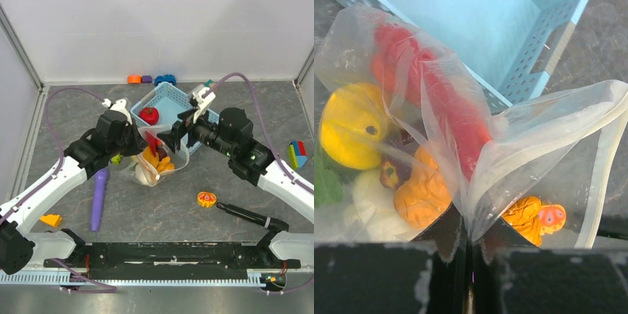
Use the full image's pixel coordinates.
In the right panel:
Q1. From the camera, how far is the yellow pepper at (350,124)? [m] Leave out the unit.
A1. 0.194

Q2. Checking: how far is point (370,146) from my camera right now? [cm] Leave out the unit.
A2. 19.4

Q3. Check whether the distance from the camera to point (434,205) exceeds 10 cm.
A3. yes

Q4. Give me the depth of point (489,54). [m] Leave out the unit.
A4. 0.382

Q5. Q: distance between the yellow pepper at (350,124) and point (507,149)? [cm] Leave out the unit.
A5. 13.4

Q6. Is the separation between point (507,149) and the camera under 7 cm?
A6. no

